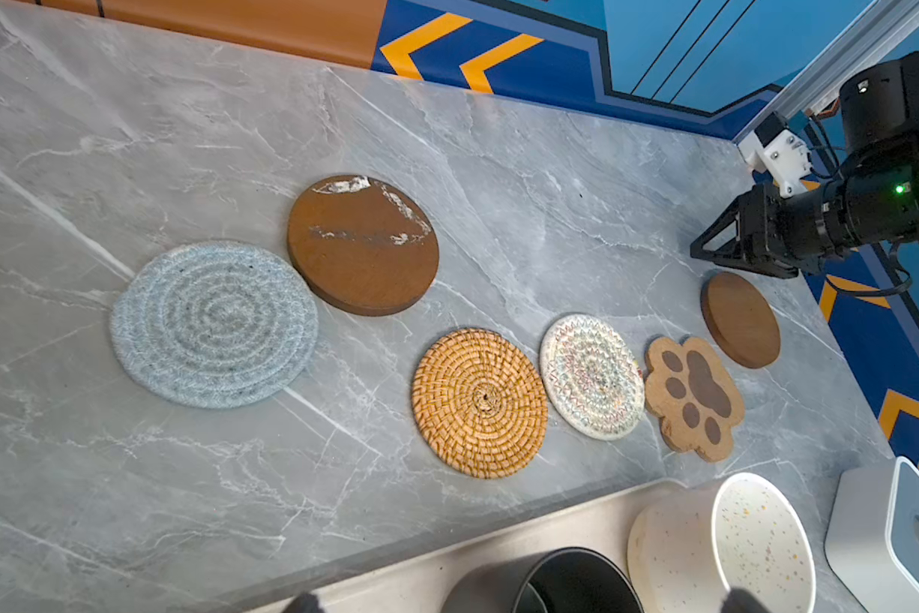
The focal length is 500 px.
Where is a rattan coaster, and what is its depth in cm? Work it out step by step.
Location: (479, 396)
Endpoints: (435, 344), (525, 464)
Size in pixels = sqrt((525 - 435)^2 + (464 - 344)^2) = 150 px
Physical size ≈ 10.6 cm
Depth = focal length * physical size / size in pixels = 500 * 10.6 / 150 = 35.3 cm
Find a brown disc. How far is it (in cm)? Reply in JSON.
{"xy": [359, 231], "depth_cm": 37.4}
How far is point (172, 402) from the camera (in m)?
0.283
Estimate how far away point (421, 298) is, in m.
0.389
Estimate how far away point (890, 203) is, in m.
0.398
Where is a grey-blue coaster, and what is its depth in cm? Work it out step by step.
Location: (214, 315)
Endpoints: (203, 242), (224, 407)
Size in pixels = sqrt((224 - 203)^2 + (407 - 242)^2) = 166 px
Physical size ≈ 10.3 cm
Depth = focal length * physical size / size in pixels = 500 * 10.3 / 166 = 31.0 cm
